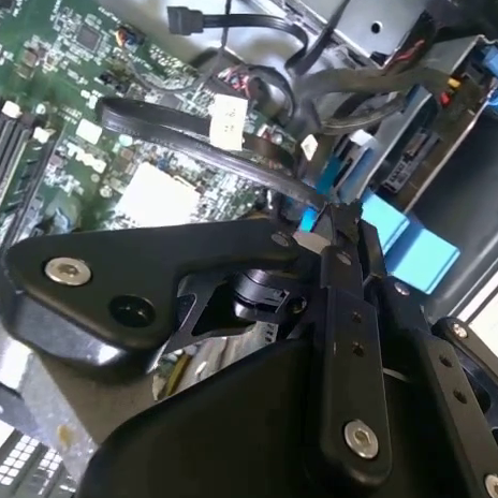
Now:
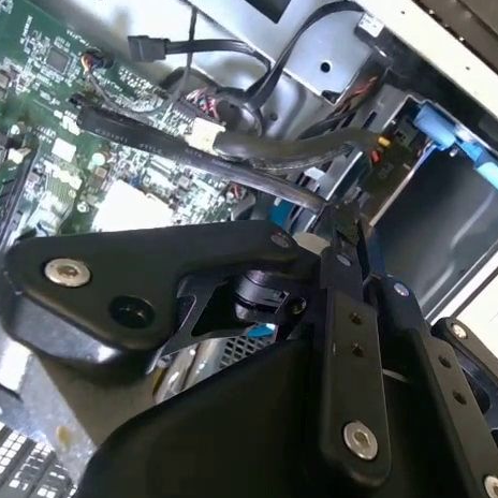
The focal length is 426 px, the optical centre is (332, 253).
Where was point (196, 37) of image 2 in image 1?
[233, 11]
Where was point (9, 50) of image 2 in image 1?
[38, 28]
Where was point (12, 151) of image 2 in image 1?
[38, 130]
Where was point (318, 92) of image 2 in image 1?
[366, 54]
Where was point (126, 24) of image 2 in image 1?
[158, 3]
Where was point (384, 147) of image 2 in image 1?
[454, 88]
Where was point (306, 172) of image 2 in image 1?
[351, 135]
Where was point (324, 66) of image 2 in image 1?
[375, 26]
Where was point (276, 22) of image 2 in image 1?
out of view
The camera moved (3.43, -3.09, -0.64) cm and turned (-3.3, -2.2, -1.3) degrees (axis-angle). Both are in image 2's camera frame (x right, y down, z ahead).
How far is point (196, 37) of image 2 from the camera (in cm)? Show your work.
Same point in image 1: (233, 11)
Lens distortion: small
With the camera's turn undone = (233, 11) rotated by (3.3, 2.2, 1.3) degrees = (253, -23)
Shift in y = -23 − 37 = -60 px
Pixels from centre = -23 − 253 = -276 px
Depth = (focal length × move down − pixels from centre × move ahead) / shift = (426 × (-3.09) − (-276) × (-0.64)) / (-60) = (-1316.34 − 176.64) / (-60) = -1492.98 / (-60) = 24.9 cm
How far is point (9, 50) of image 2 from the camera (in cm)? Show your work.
Same point in image 1: (38, 28)
Lens distortion: small
With the camera's turn undone = (38, 28) rotated by (3.3, 2.2, 1.3) degrees = (58, -5)
Shift in y = -5 − 50 = -55 px
Pixels from centre = -5 − 253 = -258 px
Depth = (focal length × move down − pixels from centre × move ahead) / shift = (426 × (-3.09) − (-258) × (-0.64)) / (-55) = (-1316.34 − 165.12) / (-55) = -1481.46 / (-55) = 26.9 cm
